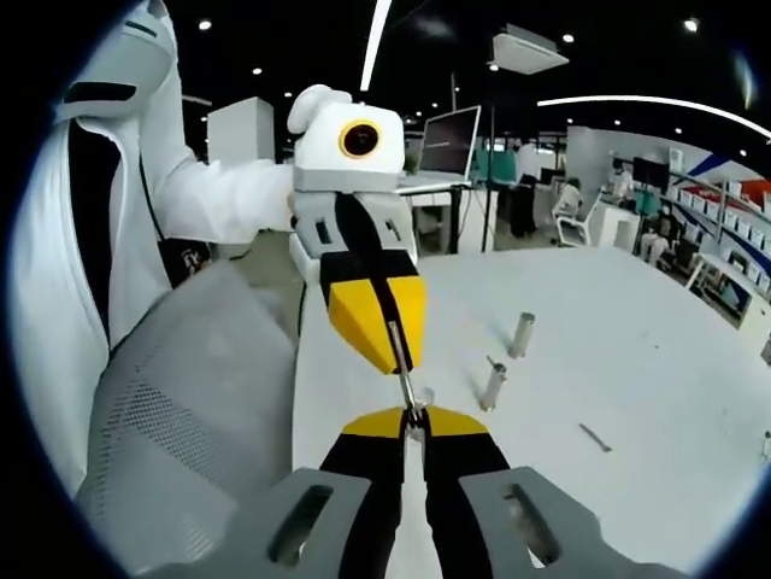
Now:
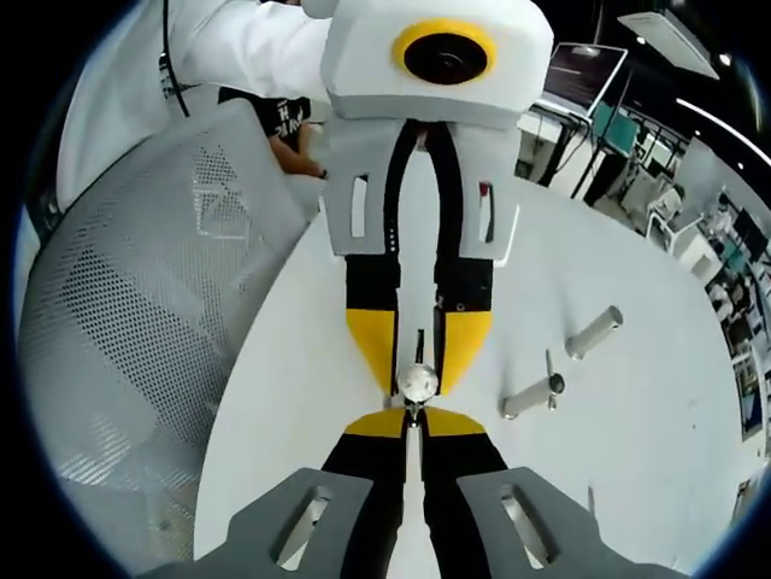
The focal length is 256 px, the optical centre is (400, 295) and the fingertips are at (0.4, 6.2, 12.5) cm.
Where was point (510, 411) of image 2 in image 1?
[489, 405]
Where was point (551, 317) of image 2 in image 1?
[488, 340]
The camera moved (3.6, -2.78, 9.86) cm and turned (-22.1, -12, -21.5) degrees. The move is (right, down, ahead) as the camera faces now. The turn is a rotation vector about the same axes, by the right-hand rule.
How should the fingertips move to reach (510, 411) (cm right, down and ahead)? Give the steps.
Same point in image 1: (489, 405)
Lens distortion: significant, but it mostly cancels in the depth
With the camera's turn undone = (489, 405) rotated by (22.1, 12, 21.5) degrees = (511, 339)
Disparity in y = 339 - 411 = -72 px
Pixels from centre = 339 - 295 = 44 px
Depth = (focal length * move down - pixels from centre * move ahead) / disparity = (256 * (-2.78) - 44 * 9.86) / (-72) = (-711.68 - 433.84) / (-72) = -1145.52 / (-72) = 15.9 cm
Right of the camera: about 8.0 cm
Down from the camera: about 8.3 cm
Offset = (right, down, depth) - fingertips = (8.0, 8.3, 15.9) - (0.4, 6.2, 12.5) = (7.6, 2.1, 3.4) cm
Between the fingers? no
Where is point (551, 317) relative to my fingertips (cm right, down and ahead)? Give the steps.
Same point in image 1: (488, 340)
Lens distortion: too large to triangulate
Depth by eye: about 22.8 cm
Right of the camera: about 15.4 cm
Down from the camera: about 2.2 cm
Offset = (right, down, depth) - fingertips = (15.4, 2.2, 22.8) - (0.4, 6.2, 12.5) = (15.0, -4.0, 10.3) cm
Between the fingers? no
